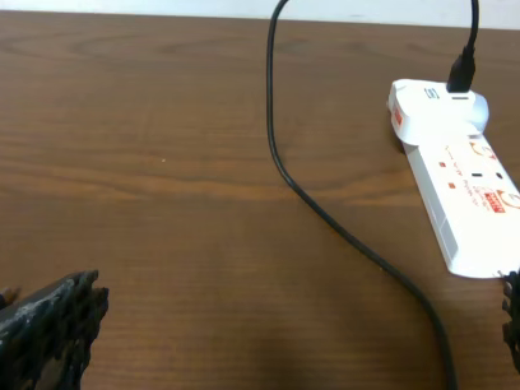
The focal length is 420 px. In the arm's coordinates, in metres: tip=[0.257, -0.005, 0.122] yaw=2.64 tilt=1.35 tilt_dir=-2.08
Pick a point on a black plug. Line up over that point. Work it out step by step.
Black plug: at (460, 69)
Spot straight below the gripper: below the picture
Error right in the picture ≈ 0.122 m
Error up in the picture ≈ 0.230 m
Picture right, in the arm's axes = (cos(yaw), sin(yaw)) = (cos(2.64), sin(2.64)) = (-0.877, 0.481)
Picture up, in the arm's axes = (-sin(yaw), cos(yaw)) = (-0.481, -0.877)
Move = error right × picture right + error up × picture up = 0.122 × (-0.877, 0.481) + 0.230 × (-0.481, -0.877) = (-0.218, -0.143) m
Target = tip + move = (0.257, -0.005) + (-0.218, -0.143) = (0.039, -0.148) m
Length of the move = √((-0.218)² + (-0.143)²) = 0.261 m
Lined up to begin with (within 0.02 m)? 0.261 ≥ 0.02, so no
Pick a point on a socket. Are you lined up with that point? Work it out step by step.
Socket: at (470, 186)
Spot straight below the gripper: below the picture
Error right in the picture ≈ 0.117 m
Error up in the picture ≈ 0.149 m
Picture right, in the arm's axes = (cos(yaw), sin(yaw)) = (cos(2.64), sin(2.64)) = (-0.877, 0.481)
Picture up, in the arm's axes = (-sin(yaw), cos(yaw)) = (-0.481, -0.877)
Move = error right × picture right + error up × picture up = 0.117 × (-0.877, 0.481) + 0.149 × (-0.481, -0.877) = (-0.174, -0.074) m
Target = tip + move = (0.257, -0.005) + (-0.174, -0.074) = (0.083, -0.079) m
Length of the move = √((-0.174)² + (-0.074)²) = 0.189 m
Lined up (within 0.02 m)? 0.189 ≥ 0.02, so no
